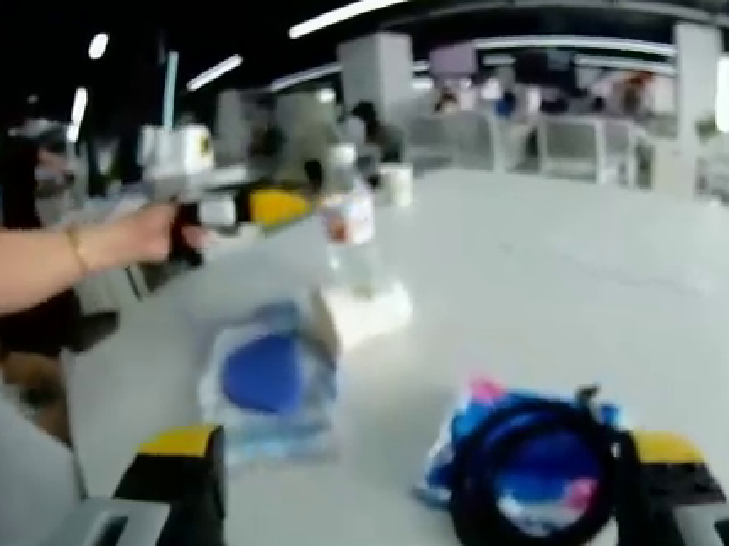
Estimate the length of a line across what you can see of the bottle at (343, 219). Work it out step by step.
Actual size ≈ 6.1 cm
Endpoints: (324, 223), (373, 215)
Size in the image = √((373 − 324)² + (223 − 215)²) = 50 px
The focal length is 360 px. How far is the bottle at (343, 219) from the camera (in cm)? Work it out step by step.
Depth = focal length × actual size / size in the image = 360 × 6.1 / 50 = 43.9 cm
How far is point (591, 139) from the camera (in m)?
1.939
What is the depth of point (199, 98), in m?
4.303
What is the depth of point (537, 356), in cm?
31.3
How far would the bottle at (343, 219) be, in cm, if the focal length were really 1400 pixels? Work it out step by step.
Depth = focal length × actual size / size in the image = 1400 × 6.1 / 50 = 170.8 cm
